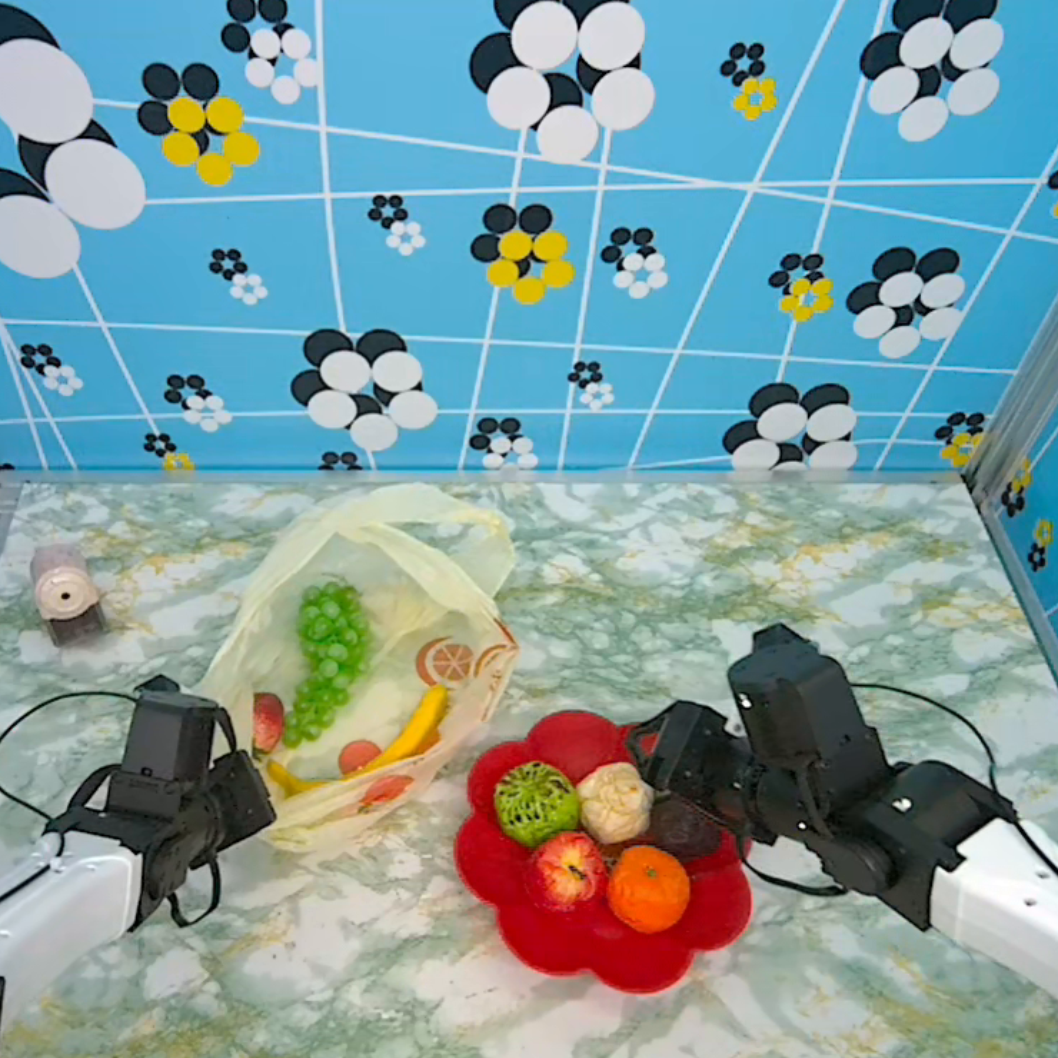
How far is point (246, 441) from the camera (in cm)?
123.9
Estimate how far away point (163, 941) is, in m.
0.89
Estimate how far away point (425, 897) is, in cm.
91.3
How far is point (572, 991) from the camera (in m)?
0.85
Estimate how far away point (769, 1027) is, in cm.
84.5
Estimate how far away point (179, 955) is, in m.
0.88
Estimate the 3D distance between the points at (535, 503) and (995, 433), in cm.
52.7
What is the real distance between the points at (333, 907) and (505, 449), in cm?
57.7
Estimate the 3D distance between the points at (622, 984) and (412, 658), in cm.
38.0
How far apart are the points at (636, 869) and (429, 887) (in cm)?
17.9
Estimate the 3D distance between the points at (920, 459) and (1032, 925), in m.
0.85
